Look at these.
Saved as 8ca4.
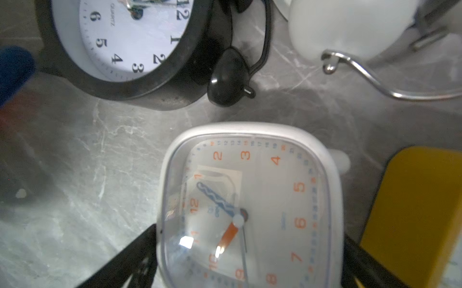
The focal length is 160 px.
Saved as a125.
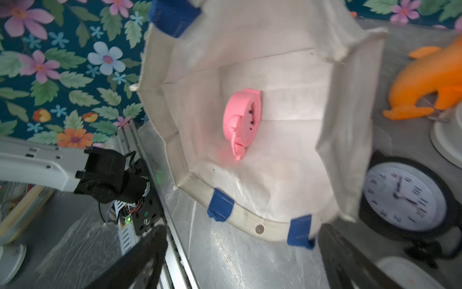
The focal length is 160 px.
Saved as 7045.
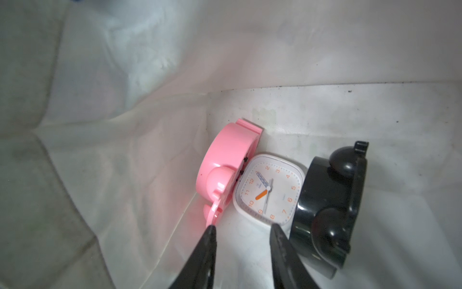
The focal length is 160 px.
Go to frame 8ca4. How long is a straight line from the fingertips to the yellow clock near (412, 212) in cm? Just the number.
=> 9.0
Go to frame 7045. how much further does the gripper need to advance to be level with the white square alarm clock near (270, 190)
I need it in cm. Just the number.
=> 10.0
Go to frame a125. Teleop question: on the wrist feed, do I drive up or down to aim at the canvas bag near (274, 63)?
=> up
